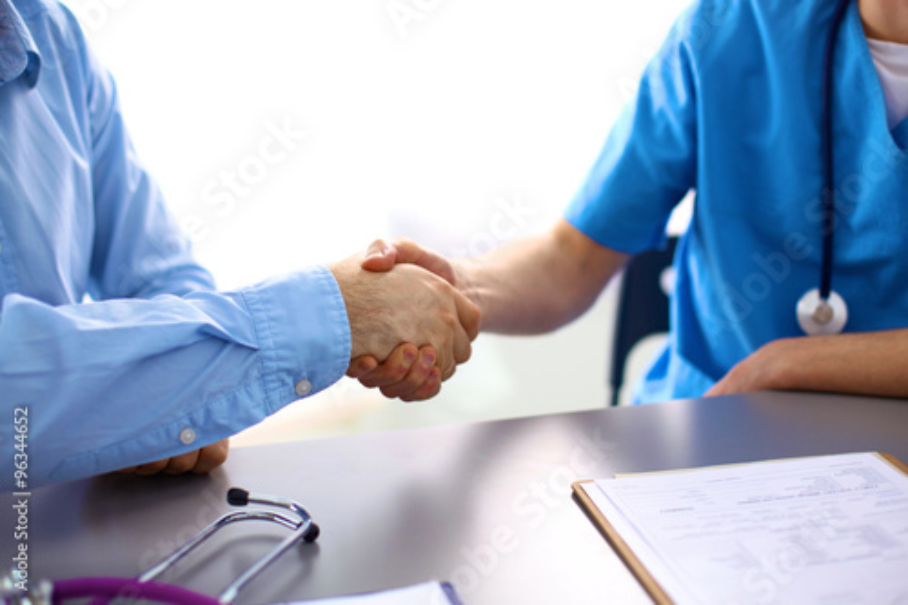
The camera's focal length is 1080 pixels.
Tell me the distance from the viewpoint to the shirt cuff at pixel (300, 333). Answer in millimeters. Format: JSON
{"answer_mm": 842}
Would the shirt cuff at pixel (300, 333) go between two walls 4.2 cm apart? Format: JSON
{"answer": false}
